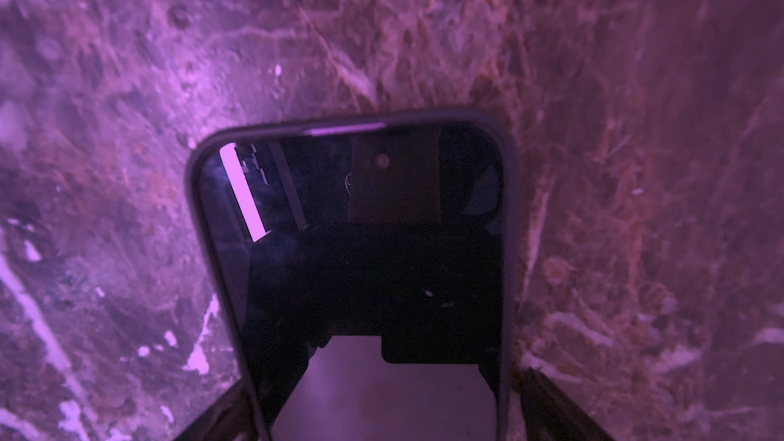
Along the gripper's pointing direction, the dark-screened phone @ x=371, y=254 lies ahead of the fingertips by 0.7 cm.
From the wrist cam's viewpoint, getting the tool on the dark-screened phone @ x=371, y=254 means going up.
